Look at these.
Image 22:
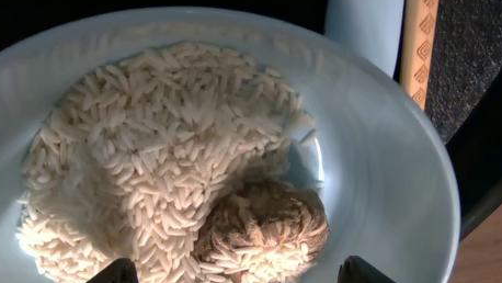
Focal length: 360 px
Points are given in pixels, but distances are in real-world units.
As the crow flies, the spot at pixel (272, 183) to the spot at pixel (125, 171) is 4cm.
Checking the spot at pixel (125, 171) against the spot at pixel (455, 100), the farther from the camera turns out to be the spot at pixel (455, 100).
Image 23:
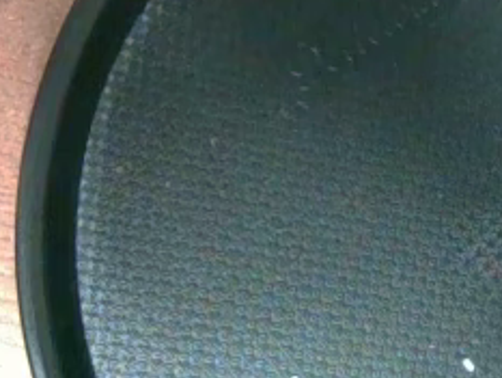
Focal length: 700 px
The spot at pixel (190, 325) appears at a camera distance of 25cm.
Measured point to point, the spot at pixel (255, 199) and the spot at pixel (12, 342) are 10cm apart.
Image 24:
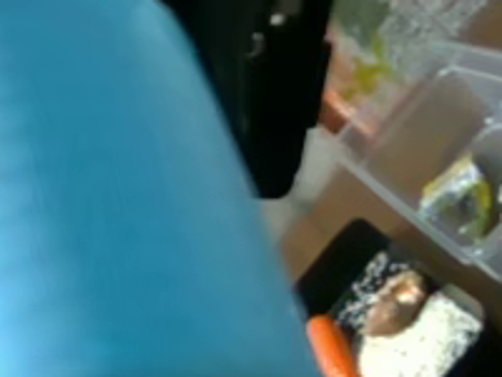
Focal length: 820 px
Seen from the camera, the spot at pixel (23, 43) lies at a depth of 12cm.
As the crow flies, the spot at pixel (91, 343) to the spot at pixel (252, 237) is 3cm.
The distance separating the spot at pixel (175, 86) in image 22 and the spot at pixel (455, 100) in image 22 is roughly 9cm.
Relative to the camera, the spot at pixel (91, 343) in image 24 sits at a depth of 9cm.
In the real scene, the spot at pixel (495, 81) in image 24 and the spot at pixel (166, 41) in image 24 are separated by 57cm, point to point.
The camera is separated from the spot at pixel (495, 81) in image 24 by 66cm.
